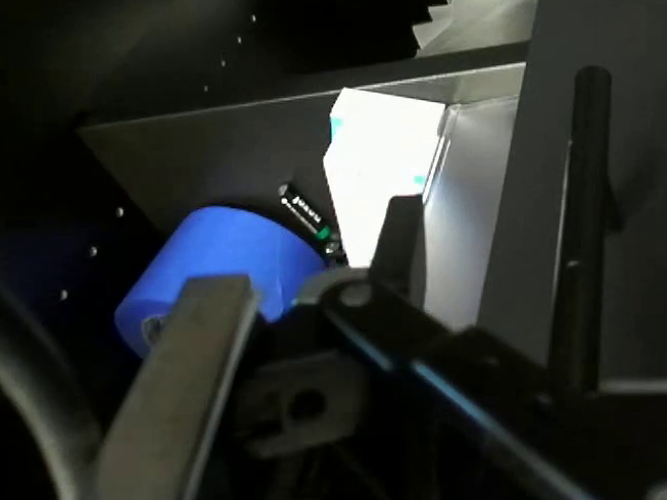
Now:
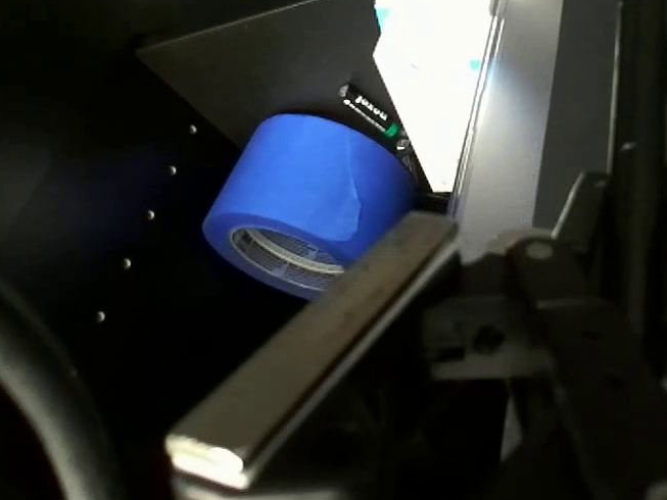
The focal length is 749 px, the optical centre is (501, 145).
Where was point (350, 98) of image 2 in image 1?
[288, 198]
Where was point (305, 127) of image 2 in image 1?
[237, 220]
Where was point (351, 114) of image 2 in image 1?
[286, 213]
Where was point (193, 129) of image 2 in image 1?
[120, 211]
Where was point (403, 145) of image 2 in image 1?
[333, 248]
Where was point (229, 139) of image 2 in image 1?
[155, 225]
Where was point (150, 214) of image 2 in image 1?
[63, 294]
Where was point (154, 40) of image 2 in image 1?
[99, 121]
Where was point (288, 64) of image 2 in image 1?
[232, 159]
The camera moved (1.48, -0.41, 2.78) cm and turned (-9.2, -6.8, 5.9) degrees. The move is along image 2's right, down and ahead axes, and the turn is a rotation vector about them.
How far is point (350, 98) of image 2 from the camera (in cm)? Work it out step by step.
In image 1: (288, 198)
Lens distortion: small
Without the rotation = (288, 198) rotated by (9.2, 6.8, -5.9) degrees = (382, 94)
Shift in x = 382 - 350 = 32 px
Pixels from centre = 382 - 501 = -119 px
Depth = (focal length * move right - pixels from centre * move ahead) / shift = (749 * 1.48 - (-119) * 2.78) / 32 = (1108.52 - (-330.82)) / 32 = 1439.34 / 32 = 45.0 cm
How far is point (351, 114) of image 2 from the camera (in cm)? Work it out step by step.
In image 1: (286, 213)
Lens distortion: small
Without the rotation = (286, 213) rotated by (9.2, 6.8, -5.9) degrees = (382, 109)
Shift in x = 382 - 351 = 31 px
Pixels from centre = 382 - 501 = -119 px
Depth = (focal length * move right - pixels from centre * move ahead) / shift = (749 * 1.48 - (-119) * 2.78) / 31 = (1108.52 - (-330.82)) / 31 = 1439.34 / 31 = 46.4 cm
